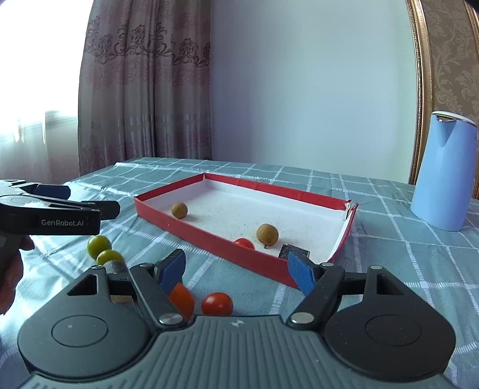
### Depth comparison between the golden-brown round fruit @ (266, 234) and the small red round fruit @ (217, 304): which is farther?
The golden-brown round fruit sits farther back.

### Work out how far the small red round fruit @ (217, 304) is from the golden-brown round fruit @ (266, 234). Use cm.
About 12.6 cm apart.

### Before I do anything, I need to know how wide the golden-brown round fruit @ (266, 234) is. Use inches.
Roughly 1.0 in.

